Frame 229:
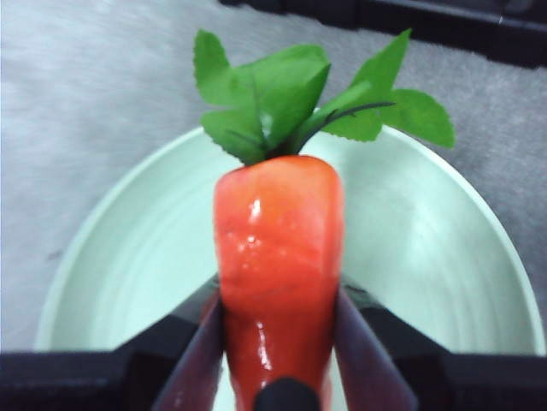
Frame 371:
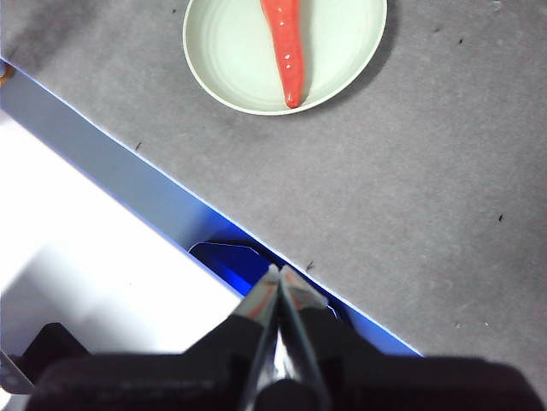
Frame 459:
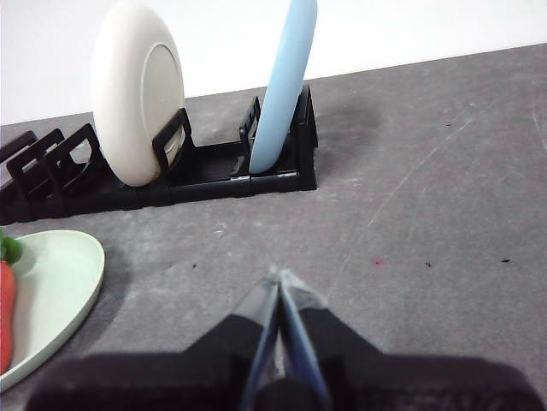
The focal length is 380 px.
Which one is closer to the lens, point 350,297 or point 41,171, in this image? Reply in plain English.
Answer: Point 350,297 is the nearer one.
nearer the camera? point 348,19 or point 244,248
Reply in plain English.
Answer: Point 244,248, by the look of it.
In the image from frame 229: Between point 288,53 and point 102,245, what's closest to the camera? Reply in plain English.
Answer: Point 288,53 is closest.
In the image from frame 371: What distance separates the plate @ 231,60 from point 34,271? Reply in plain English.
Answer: My estimate is 29.5 cm.
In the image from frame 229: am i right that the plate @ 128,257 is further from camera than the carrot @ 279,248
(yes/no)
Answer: Yes
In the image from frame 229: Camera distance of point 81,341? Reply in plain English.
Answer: Depth: 19.7 cm.
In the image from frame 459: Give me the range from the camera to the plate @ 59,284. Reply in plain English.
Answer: Its depth is about 35.6 cm.
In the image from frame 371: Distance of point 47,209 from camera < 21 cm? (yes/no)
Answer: No
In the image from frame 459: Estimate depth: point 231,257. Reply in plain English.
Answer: Looks like 34.4 cm.
